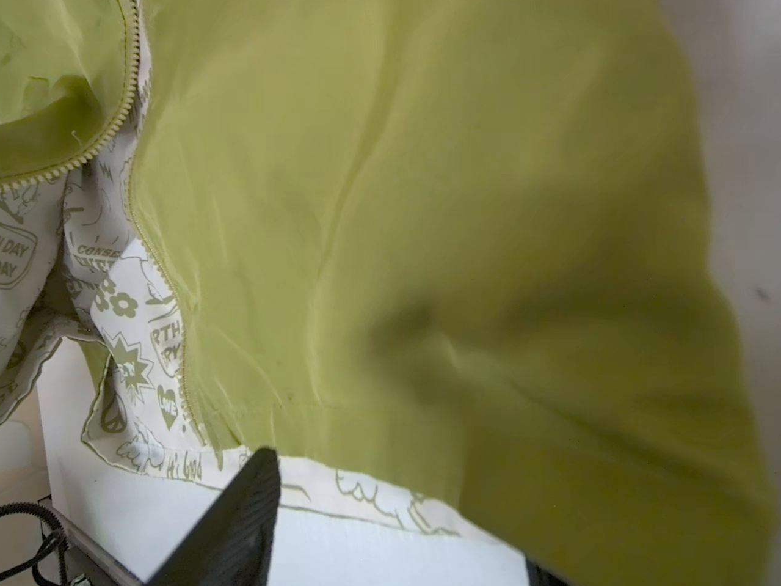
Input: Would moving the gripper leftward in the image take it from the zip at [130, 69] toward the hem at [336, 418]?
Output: No
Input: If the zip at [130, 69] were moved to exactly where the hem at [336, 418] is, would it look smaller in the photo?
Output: No
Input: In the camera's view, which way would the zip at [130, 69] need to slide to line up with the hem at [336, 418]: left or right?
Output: Right
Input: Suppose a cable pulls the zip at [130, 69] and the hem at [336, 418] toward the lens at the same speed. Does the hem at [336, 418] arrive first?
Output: Yes
